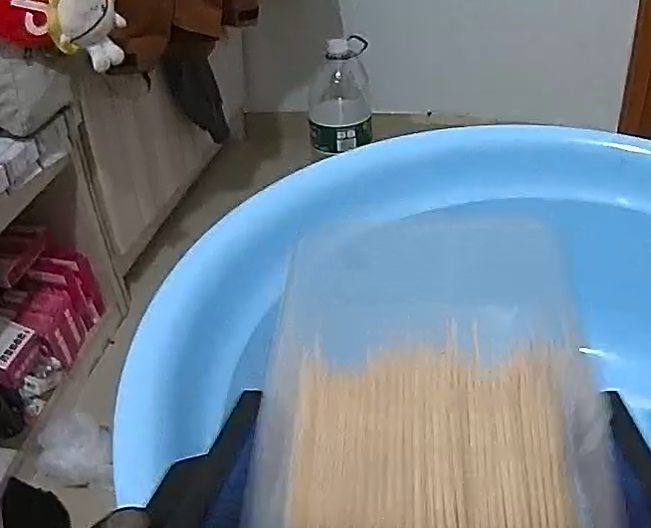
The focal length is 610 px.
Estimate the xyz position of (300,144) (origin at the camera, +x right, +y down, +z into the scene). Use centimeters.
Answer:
(-7.0, -30.9, 157.6)

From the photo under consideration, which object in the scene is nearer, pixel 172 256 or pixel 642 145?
pixel 642 145

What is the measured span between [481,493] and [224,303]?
11.0cm

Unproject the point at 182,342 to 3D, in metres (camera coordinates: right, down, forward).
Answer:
(-0.039, 0.021, 0.162)

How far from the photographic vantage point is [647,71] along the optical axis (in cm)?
129.3

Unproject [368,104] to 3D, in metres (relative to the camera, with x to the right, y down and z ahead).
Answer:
(0.101, -0.390, 1.465)

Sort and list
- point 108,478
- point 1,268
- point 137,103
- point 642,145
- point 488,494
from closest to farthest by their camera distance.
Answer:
point 488,494 → point 642,145 → point 108,478 → point 1,268 → point 137,103

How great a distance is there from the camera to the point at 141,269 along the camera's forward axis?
1229 mm

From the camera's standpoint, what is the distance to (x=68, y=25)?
0.681 m

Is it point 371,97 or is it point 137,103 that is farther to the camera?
point 371,97

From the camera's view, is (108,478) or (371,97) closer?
(108,478)

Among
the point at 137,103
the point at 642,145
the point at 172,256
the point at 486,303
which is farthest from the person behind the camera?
the point at 172,256

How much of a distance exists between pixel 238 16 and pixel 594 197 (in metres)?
0.893

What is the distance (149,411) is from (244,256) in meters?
0.069

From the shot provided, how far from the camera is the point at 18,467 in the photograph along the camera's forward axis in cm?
81.5

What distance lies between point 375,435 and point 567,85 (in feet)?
4.913

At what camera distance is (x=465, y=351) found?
0.113m

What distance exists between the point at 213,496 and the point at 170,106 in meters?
1.159

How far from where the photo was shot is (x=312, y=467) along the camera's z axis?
9.7 cm

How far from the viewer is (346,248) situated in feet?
0.453

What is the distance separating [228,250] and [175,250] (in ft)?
3.681

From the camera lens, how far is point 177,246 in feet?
4.223

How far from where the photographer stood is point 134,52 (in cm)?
84.0
